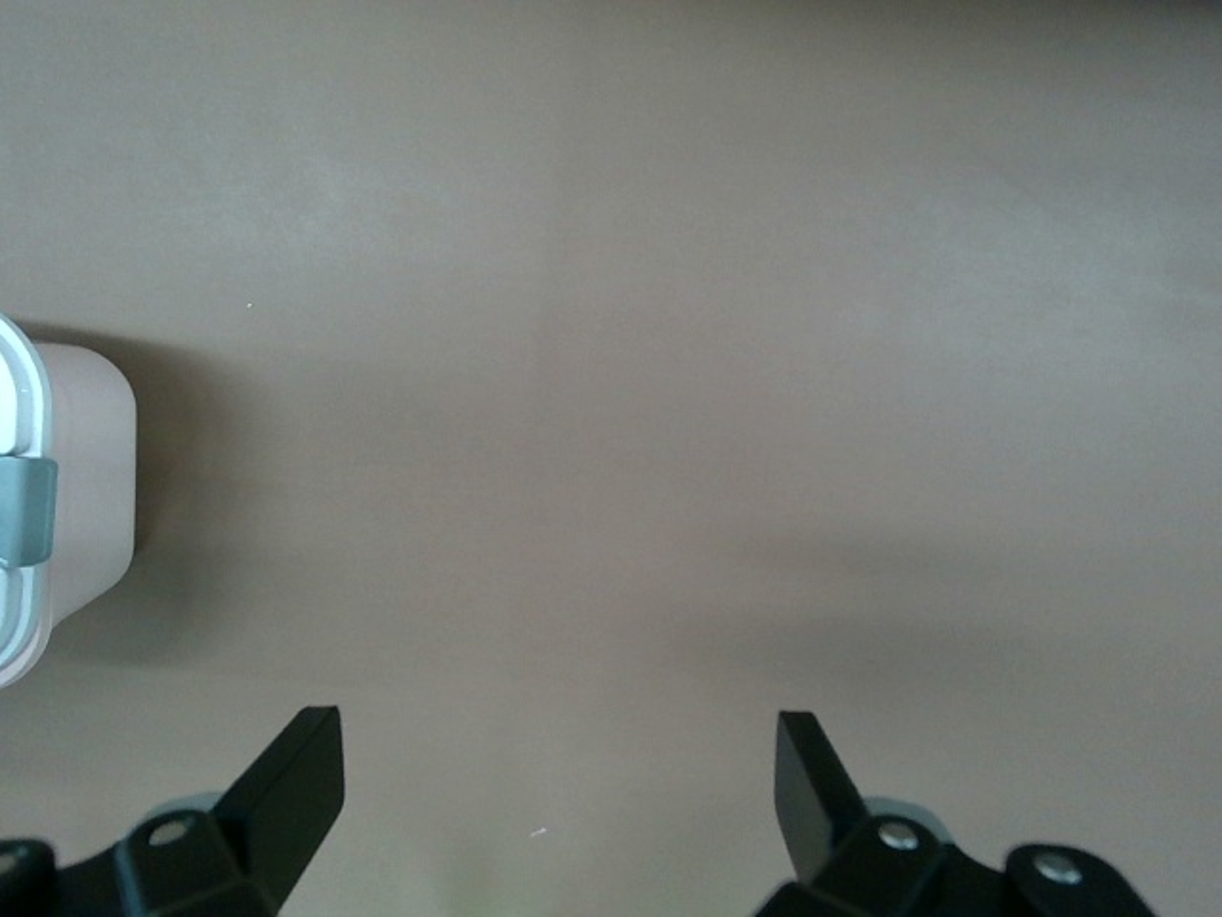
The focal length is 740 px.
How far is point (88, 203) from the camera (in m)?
0.55
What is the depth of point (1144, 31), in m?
0.55
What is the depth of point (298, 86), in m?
0.54
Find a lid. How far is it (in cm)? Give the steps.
Pixel: (27, 469)
Edges: (28, 341), (28, 669)
Apparent size = 669 - 341 = 328 px
Actual size: about 20.1 cm
Depth = focal length * actual size / apparent size = 740 * 20.1 / 328 = 45.3 cm
